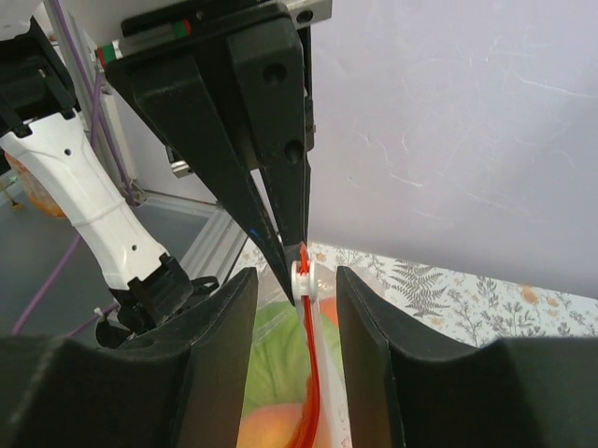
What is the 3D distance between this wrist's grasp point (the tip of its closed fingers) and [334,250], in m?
0.55

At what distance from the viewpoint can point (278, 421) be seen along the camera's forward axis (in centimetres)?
20.9

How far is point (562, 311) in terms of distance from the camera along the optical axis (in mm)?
615

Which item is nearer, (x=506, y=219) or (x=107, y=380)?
(x=107, y=380)

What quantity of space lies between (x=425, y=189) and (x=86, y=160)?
19.73 inches

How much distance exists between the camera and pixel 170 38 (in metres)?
0.11

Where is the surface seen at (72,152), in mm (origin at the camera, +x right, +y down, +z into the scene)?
(-231, -77, 370)

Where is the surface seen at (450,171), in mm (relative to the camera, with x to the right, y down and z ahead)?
(245, -92, 592)

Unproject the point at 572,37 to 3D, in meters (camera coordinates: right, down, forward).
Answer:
(0.333, -0.233, 0.444)

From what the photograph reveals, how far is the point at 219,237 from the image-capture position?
702mm

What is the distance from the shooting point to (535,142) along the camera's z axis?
530mm

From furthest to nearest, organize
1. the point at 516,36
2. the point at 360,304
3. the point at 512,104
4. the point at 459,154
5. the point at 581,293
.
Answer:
the point at 581,293
the point at 459,154
the point at 512,104
the point at 516,36
the point at 360,304

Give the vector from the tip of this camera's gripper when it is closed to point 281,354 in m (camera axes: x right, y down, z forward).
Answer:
(-0.010, 0.064, 0.092)

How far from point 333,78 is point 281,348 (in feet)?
1.42

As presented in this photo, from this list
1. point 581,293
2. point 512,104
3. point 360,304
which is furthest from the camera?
point 581,293

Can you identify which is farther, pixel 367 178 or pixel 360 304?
pixel 367 178

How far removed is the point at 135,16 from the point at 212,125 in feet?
0.13

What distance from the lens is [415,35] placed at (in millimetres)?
483

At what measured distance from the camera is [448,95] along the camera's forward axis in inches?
20.50

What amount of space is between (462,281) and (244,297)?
62.4cm

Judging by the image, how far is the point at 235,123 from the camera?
0.439 ft

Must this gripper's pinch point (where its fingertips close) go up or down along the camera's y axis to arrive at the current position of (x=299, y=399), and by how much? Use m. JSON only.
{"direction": "down", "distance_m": 0.085}

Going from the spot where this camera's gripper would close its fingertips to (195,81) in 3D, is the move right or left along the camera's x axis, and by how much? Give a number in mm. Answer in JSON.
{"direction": "left", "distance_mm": 30}

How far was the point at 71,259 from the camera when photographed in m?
0.64

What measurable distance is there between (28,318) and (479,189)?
0.73 m

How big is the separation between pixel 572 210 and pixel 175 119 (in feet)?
2.19
